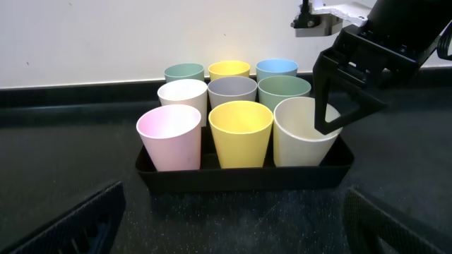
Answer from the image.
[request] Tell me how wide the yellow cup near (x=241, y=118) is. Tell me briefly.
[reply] roughly 63 mm
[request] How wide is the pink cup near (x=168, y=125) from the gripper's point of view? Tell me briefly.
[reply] 66 mm or so.
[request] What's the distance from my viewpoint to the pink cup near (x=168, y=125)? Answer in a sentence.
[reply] The pink cup near (x=168, y=125) sits about 288 mm away.
